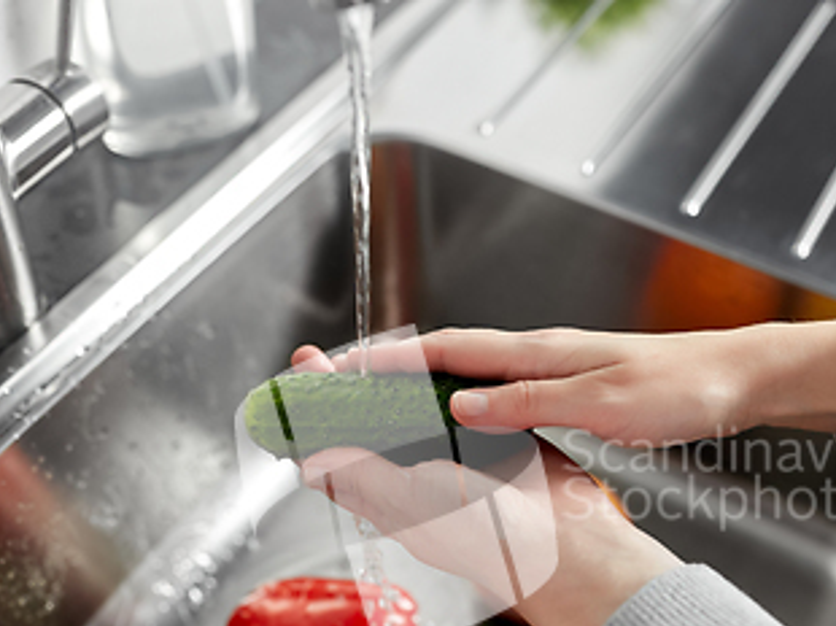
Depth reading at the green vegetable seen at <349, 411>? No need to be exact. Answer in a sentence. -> The green vegetable seen at <349, 411> is at a depth of 733 millimetres.
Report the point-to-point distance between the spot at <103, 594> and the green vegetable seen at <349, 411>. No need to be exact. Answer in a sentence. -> A string stretched from the spot at <103, 594> to the green vegetable seen at <349, 411> would measure 239 millimetres.
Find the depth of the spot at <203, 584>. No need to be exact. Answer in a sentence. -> The spot at <203, 584> has a depth from the camera of 924 millimetres.
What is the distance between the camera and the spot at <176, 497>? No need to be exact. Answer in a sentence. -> The spot at <176, 497> lies at roughly 922 millimetres from the camera.
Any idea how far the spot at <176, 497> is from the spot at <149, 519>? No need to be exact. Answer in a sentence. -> From the spot at <176, 497> to the spot at <149, 519> it is 22 millimetres.
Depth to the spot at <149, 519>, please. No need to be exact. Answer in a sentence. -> In this image, the depth of the spot at <149, 519> is roughly 908 millimetres.
